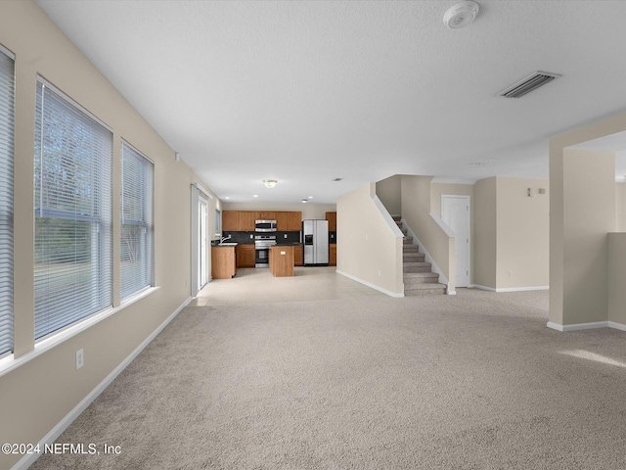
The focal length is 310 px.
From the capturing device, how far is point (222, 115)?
3258mm

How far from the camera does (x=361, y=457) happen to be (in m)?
1.70

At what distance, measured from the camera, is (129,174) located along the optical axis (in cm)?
319

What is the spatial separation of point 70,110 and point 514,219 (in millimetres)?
7654

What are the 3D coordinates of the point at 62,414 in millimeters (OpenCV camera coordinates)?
(-1556, 1113, 1948)

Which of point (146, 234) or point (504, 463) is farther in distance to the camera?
point (146, 234)

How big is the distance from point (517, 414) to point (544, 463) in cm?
49

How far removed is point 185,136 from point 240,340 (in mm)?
2612

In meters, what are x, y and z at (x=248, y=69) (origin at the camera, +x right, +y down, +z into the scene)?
(-0.48, -1.25, 2.37)

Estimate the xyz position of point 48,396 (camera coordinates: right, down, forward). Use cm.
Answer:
(-153, 93, 182)

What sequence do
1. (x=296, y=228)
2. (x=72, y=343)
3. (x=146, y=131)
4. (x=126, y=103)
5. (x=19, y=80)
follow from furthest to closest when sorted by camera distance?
(x=296, y=228), (x=146, y=131), (x=126, y=103), (x=72, y=343), (x=19, y=80)

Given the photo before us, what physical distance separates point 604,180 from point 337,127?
3776 mm

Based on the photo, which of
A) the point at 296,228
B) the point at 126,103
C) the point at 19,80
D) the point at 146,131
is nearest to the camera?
the point at 19,80

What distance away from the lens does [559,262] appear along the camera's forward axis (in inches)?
161

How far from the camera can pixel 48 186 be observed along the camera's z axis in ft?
6.24

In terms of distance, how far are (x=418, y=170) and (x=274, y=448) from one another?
17.8ft

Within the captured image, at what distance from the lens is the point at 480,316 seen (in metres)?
4.76

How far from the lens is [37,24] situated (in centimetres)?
176

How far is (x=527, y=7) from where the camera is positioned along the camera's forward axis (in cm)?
174

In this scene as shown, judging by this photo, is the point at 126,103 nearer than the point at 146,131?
Yes

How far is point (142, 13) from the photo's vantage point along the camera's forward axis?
1760mm

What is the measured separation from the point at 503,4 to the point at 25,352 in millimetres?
3169
